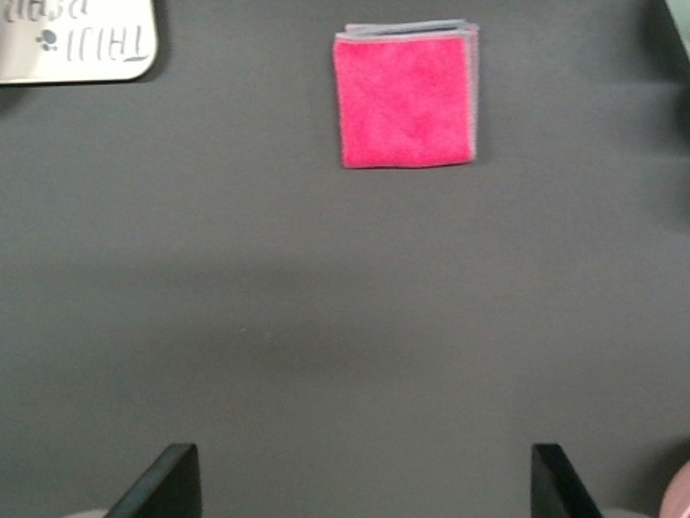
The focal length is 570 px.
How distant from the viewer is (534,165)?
19.98 inches

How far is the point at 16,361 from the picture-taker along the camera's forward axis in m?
0.64

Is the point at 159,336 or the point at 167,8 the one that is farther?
the point at 159,336

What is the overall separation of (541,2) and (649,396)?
1.286 ft

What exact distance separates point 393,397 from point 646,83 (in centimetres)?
38.4

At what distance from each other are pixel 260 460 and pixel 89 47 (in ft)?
1.47

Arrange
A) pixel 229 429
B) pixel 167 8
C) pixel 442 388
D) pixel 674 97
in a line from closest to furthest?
pixel 674 97 → pixel 167 8 → pixel 442 388 → pixel 229 429

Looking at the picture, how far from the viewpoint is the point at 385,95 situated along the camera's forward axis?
1.628ft

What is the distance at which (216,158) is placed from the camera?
552 millimetres

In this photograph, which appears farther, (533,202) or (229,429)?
(229,429)

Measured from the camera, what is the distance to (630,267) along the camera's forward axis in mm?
516

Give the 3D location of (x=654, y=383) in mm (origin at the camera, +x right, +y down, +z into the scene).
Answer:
(310, 125, 539)

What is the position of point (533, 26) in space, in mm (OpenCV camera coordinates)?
(164, -202, 480)

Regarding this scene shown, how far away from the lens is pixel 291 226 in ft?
1.83

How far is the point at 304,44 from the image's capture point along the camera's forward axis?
0.51 m

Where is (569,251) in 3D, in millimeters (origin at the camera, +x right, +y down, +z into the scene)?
(214, -7, 521)

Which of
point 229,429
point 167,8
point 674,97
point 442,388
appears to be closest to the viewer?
point 674,97

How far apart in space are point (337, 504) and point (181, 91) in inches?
18.14

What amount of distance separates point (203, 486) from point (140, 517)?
0.57 m

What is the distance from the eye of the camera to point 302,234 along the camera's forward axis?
557 mm

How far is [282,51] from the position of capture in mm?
518

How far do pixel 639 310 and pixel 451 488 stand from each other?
27.3cm

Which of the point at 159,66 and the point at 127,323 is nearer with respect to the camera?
the point at 159,66
